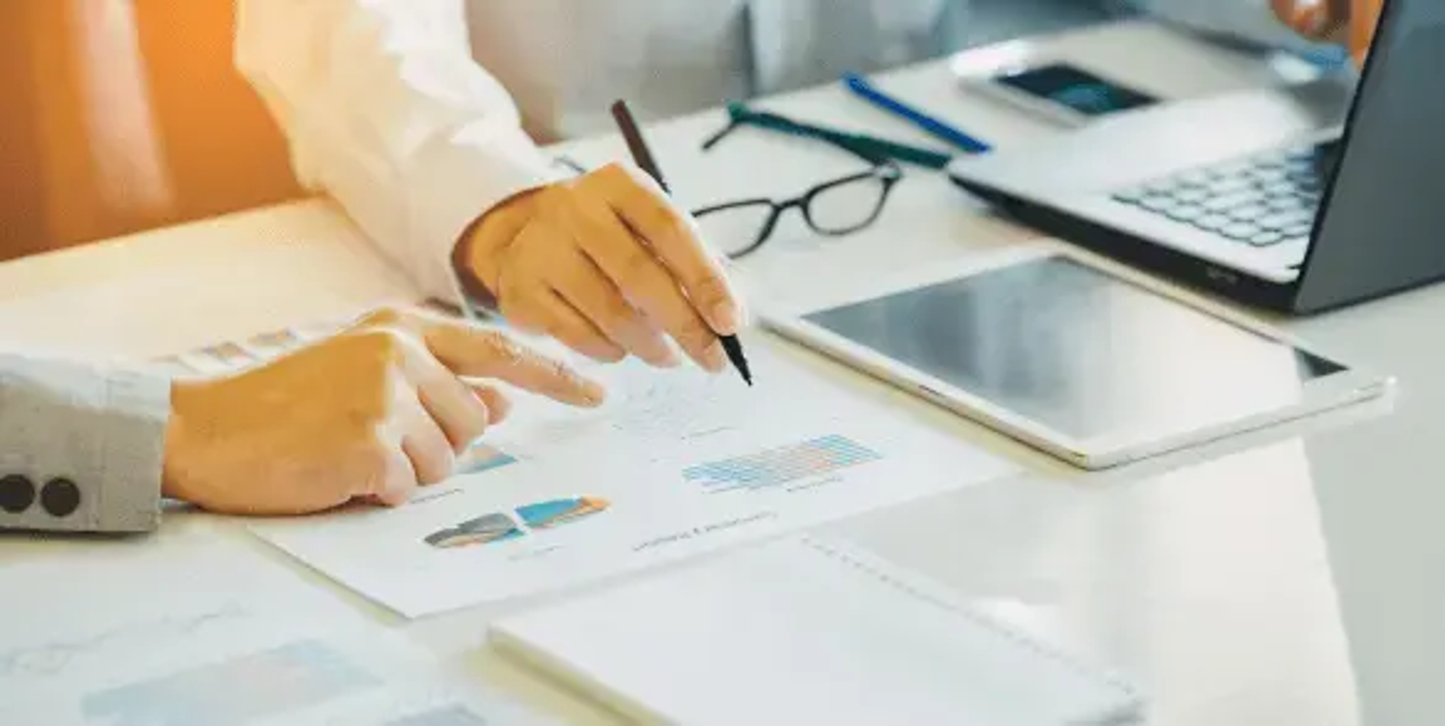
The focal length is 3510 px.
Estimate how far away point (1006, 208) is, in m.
1.438
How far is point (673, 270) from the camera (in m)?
1.262
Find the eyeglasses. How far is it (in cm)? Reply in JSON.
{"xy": [811, 203], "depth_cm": 145.8}
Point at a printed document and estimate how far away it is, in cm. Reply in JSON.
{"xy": [638, 482], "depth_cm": 119.8}
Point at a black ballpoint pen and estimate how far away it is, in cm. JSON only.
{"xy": [663, 183], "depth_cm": 135.6}
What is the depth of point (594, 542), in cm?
115.7
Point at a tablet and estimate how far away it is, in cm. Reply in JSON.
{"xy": [1078, 356], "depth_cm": 128.7}
